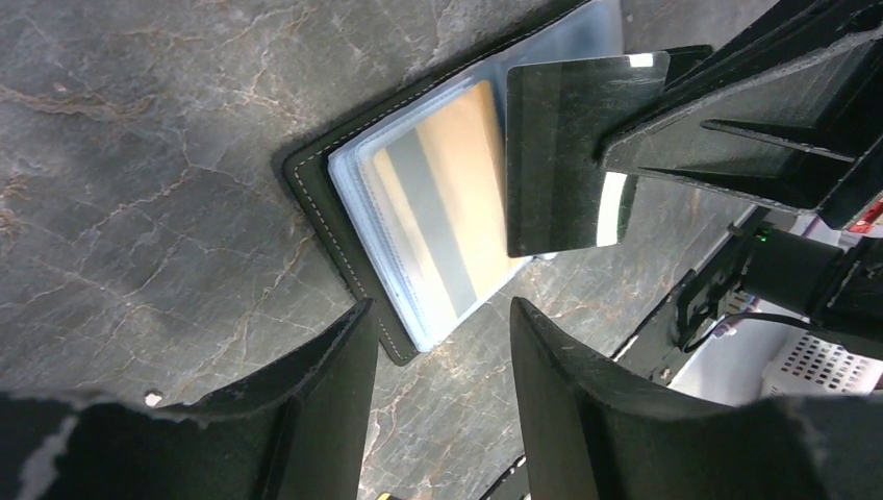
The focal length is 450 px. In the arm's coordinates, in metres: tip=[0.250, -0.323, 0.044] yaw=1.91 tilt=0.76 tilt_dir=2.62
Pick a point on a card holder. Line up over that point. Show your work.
Card holder: at (348, 195)
Spot straight below the gripper: (404, 280)
Error right in the image ≈ -0.020 m
Error up in the image ≈ 0.037 m
Image right, in the arm's axes = (cos(yaw), sin(yaw)) = (cos(1.91), sin(1.91)) = (-0.333, 0.943)
Image up, in the arm's axes = (-sin(yaw), cos(yaw)) = (-0.943, -0.333)
Move = error right × image right + error up × image up = -0.020 × (-0.333, 0.943) + 0.037 × (-0.943, -0.333) = (-0.028, -0.031) m
New position = tip + move = (0.250, -0.323) + (-0.028, -0.031) = (0.222, -0.354) m
Distance to move = √((-0.028)² + (-0.031)²) = 0.042 m
Lined up already (within 0.02 m)? 0.042 ≥ 0.02, so no
